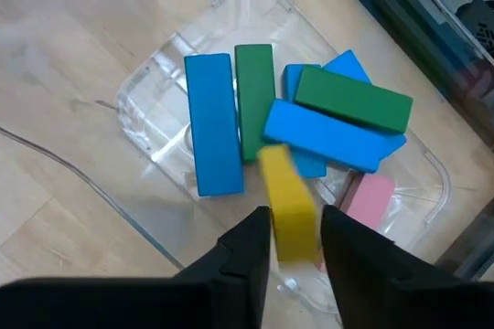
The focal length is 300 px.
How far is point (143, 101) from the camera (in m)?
0.20
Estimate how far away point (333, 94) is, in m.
0.18
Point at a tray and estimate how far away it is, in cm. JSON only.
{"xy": [156, 91], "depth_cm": 20.0}
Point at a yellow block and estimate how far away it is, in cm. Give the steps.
Position in the image: (286, 203)
Edge pixels: (270, 208), (313, 200)
Size in the image = √((313 − 270)² + (208 − 200)²) = 44 px
Physical size ≈ 1.4 cm
Depth = focal length × physical size ÷ size in the image = 300 × 1.4 ÷ 44 = 9.5 cm
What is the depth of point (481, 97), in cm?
20.2
